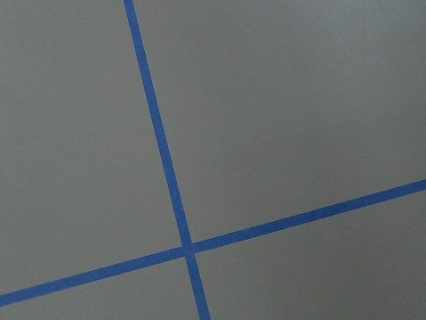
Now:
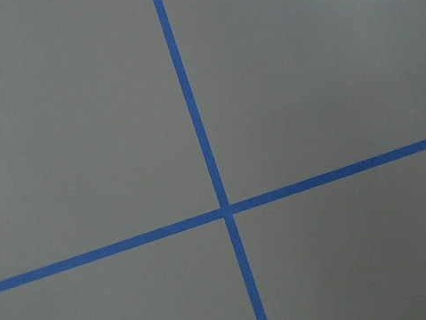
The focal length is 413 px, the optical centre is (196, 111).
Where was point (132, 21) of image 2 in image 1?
[105, 42]
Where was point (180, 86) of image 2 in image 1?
[150, 114]
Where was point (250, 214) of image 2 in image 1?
[213, 254]
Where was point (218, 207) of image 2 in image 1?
[180, 244]
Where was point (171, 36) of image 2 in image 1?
[144, 60]
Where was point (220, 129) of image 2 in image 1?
[188, 161]
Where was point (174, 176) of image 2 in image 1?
[136, 209]
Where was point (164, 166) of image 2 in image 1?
[127, 197]
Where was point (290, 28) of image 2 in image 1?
[269, 60]
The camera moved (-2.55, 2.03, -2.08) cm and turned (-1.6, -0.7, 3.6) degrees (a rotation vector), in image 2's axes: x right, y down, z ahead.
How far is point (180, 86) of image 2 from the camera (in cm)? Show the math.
In image 1: (150, 114)
Lens distortion: small
Corrected for the turn = (150, 114) rotated by (1.6, 0.7, -3.6) degrees = (155, 105)
Parallax in x = 155 − 180 = -25 px
Pixels from centre = 155 − 196 = -41 px
Depth = (focal length × move right − pixels from centre × move ahead) / parallax = (413 × (-2.55) − (-41) × (-2.08)) / (-25) = (-1053.15 − 85.28) / (-25) = -1138.43 / (-25) = 45.5 cm
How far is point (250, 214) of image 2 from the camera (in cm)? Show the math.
In image 1: (213, 254)
Lens distortion: small
Corrected for the turn = (213, 254) rotated by (1.6, 0.7, -3.6) degrees = (226, 240)
Parallax in y = 240 − 214 = 26 px
Pixels from centre = 240 − 111 = 129 px
Depth = (focal length × move down − pixels from centre × move ahead) / parallax = (413 × 2.03 − 129 × (-2.08)) / 26 = (838.39 − (-268.32)) / 26 = 1106.71 / 26 = 42.6 cm
